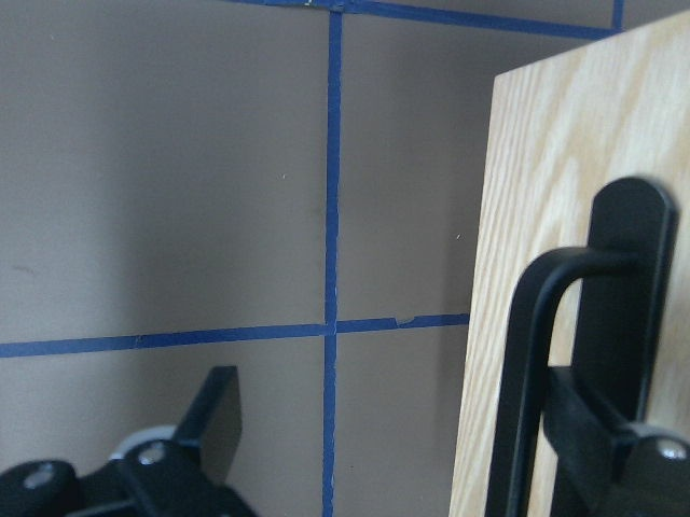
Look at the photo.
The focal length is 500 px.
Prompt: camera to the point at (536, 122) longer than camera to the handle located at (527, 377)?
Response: Yes

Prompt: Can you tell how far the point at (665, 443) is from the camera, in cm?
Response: Around 10.2 cm

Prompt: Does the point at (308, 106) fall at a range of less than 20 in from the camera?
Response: Yes

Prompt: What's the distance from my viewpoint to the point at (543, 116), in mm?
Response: Around 210 mm

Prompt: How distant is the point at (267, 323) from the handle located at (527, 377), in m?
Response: Around 0.271 m

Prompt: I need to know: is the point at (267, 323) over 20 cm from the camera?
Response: Yes

